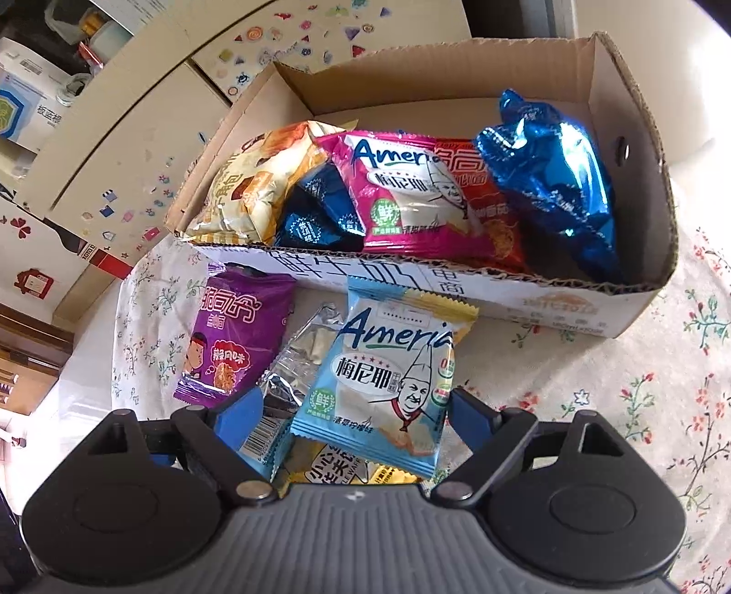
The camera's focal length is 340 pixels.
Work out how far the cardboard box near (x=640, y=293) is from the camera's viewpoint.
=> 9.4 cm
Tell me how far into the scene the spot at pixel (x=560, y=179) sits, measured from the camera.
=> 10.4 cm
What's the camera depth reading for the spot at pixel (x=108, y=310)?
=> 95.2 cm
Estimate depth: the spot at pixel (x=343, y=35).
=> 24.6 cm
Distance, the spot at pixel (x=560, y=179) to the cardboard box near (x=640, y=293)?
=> 5.3 cm
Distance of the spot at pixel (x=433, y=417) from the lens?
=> 12.1 cm
